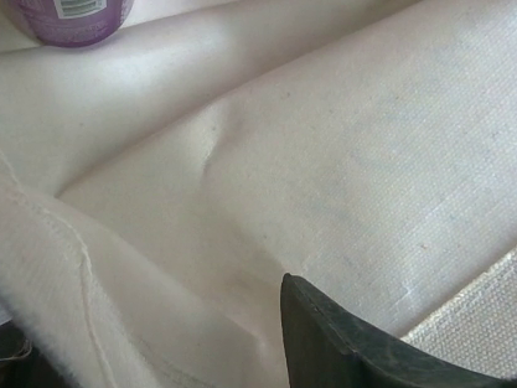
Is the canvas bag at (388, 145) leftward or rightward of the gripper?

Right!

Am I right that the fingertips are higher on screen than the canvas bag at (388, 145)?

No

